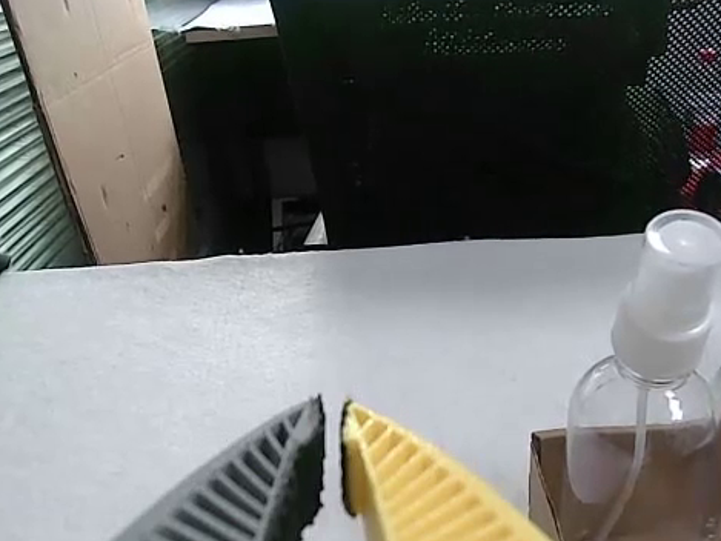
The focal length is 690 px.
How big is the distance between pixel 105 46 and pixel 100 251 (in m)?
0.45

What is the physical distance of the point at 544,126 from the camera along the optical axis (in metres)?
0.64

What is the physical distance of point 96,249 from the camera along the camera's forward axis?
1.50 meters

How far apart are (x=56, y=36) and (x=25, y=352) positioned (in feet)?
3.51

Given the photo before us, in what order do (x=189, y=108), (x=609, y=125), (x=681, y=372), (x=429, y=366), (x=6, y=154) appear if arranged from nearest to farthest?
(x=681, y=372), (x=429, y=366), (x=609, y=125), (x=6, y=154), (x=189, y=108)

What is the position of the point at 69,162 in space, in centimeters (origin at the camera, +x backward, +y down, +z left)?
(-140.7, -21.7, 58.3)

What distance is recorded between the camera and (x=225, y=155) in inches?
90.24

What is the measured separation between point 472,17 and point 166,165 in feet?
4.69

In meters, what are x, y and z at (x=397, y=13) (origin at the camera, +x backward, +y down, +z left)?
(-0.578, -0.214, -0.031)

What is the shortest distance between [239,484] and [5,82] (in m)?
1.32

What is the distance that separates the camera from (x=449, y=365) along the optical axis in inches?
15.93

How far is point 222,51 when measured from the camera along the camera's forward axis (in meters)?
2.11

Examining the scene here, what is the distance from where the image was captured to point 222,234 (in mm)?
2222

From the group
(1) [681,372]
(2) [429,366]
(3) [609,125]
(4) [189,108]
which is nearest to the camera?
(1) [681,372]

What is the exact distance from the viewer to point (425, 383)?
0.39m

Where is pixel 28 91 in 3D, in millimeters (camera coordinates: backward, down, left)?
(-1291, -329, 610)

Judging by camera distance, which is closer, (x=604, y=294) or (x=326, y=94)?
(x=604, y=294)

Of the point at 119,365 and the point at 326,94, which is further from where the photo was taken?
the point at 326,94

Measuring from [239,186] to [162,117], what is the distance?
505 mm

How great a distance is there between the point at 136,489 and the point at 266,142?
1.98 meters

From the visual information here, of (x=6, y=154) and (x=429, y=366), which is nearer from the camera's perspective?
(x=429, y=366)

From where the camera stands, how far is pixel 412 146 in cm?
67.3

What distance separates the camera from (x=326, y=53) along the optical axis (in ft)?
2.02
